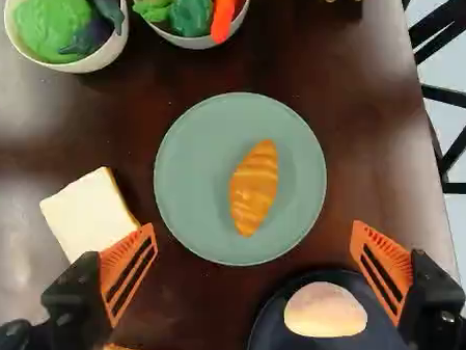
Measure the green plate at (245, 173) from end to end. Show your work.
Real size ≈ 25.8 cm
Edges: (179, 240), (300, 118)
Apparent size = √((300 − 179)² + (240 − 118)²) = 172 px
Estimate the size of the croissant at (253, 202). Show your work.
Real size ≈ 12.4 cm
Edges: (253, 146), (253, 233)
Apparent size = 233 − 146 = 87 px
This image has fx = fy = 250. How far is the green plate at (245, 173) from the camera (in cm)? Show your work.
Distance from the camera = focal length × real size / apparent size = 250 × 25.8 / 172 = 37.5 cm
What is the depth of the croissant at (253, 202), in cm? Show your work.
Distance from the camera = focal length × real size / apparent size = 250 × 12.4 / 87 = 35.6 cm
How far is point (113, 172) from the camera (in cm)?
38.4
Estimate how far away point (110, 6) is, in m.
0.313
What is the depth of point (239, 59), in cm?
39.5
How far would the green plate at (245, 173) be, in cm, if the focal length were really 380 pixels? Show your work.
Distance from the camera = focal length × real size / apparent size = 380 × 25.8 / 172 = 57.0 cm
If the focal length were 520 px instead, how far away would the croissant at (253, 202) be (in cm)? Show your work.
Distance from the camera = focal length × real size / apparent size = 520 × 12.4 / 87 = 74.1 cm
